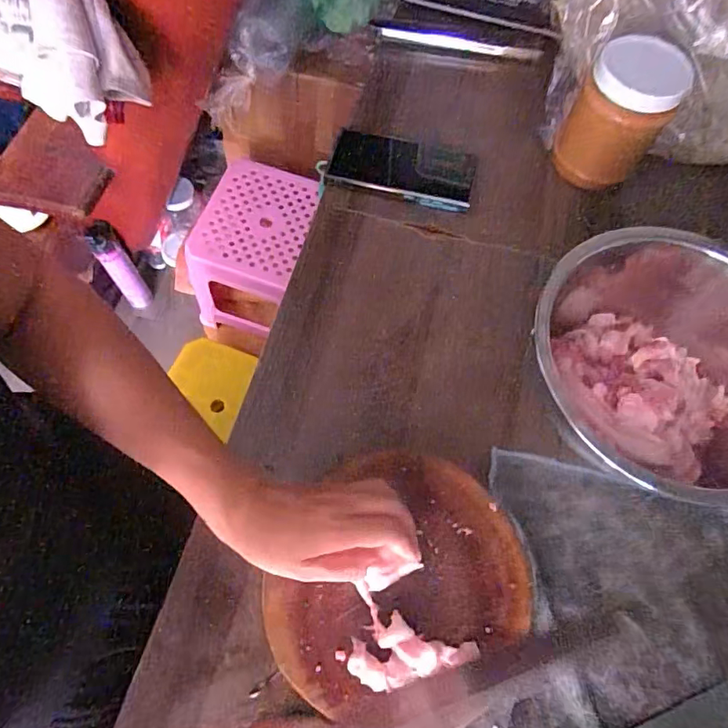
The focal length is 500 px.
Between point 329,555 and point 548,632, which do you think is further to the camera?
point 548,632

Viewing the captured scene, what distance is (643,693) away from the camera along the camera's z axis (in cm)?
37.4

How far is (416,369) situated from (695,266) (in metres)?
0.26

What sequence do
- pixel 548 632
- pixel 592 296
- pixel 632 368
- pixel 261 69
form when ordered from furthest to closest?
pixel 261 69 > pixel 592 296 > pixel 632 368 > pixel 548 632

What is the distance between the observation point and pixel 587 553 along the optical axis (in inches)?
16.56

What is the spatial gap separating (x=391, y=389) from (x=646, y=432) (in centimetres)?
21.3

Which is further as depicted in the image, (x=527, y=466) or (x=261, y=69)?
(x=261, y=69)

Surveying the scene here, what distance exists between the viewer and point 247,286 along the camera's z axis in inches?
34.85

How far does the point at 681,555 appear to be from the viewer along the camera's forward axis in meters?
0.42

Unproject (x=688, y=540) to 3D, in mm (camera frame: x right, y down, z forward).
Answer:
(276, 150, 428)

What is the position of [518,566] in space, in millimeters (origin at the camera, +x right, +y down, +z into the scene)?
(120, 158, 390)

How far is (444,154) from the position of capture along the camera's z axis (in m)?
0.58

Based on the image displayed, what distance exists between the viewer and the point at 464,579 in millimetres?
381

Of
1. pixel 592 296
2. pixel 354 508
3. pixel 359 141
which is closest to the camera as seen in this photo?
pixel 354 508

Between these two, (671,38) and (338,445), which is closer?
(338,445)

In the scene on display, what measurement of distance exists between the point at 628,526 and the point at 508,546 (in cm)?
11.9

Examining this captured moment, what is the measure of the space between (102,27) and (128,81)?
64 mm

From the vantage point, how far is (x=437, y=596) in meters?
0.37

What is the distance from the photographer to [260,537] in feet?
1.13

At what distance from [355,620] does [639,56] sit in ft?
1.91

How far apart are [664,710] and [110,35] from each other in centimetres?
89.8

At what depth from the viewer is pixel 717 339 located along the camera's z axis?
0.49m

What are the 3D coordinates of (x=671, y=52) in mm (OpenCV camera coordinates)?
(299, -303, 496)
